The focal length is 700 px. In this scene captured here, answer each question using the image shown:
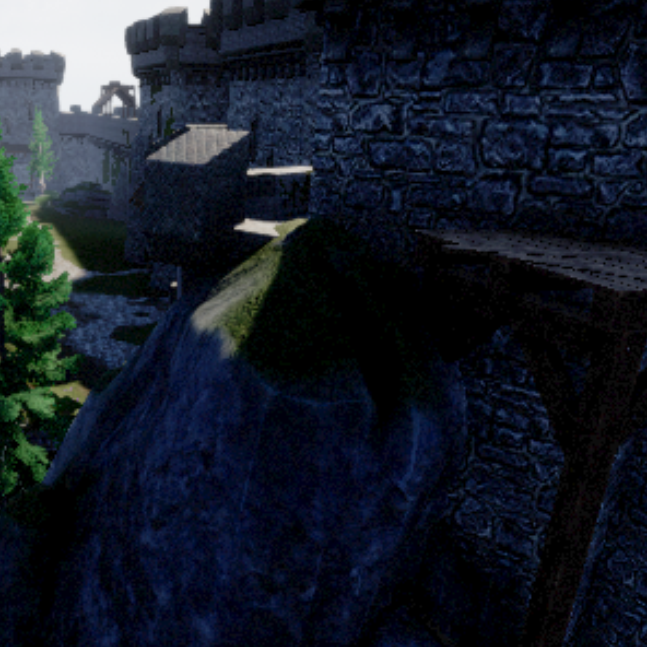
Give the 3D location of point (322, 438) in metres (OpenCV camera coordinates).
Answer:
(-0.06, 1.29, 7.79)

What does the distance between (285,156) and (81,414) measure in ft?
64.9

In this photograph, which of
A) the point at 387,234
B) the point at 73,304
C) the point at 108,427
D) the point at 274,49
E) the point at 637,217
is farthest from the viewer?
the point at 73,304

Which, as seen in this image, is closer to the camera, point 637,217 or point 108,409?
point 637,217

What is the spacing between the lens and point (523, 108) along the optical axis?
9343 mm

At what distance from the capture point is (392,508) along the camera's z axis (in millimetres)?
7803

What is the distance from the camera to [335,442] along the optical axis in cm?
780

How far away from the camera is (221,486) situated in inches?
317

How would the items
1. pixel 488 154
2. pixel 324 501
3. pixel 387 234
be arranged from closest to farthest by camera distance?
1. pixel 324 501
2. pixel 488 154
3. pixel 387 234

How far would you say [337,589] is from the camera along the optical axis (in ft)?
25.2

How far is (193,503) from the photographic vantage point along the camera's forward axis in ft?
27.1

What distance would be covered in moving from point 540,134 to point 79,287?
133ft

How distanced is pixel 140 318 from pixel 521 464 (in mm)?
33177

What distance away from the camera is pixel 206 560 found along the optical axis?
7982mm

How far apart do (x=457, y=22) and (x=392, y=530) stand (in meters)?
6.36

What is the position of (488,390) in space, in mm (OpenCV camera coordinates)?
(2199, 969, 10228)

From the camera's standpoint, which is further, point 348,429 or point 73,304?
point 73,304

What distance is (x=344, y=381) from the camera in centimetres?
806

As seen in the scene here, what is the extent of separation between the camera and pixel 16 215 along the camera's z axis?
634 inches

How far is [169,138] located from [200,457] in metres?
8.54

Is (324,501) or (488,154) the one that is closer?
(324,501)

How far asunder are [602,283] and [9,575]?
9.38m

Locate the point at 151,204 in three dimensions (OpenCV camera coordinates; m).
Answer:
(-3.04, -2.05, 12.01)
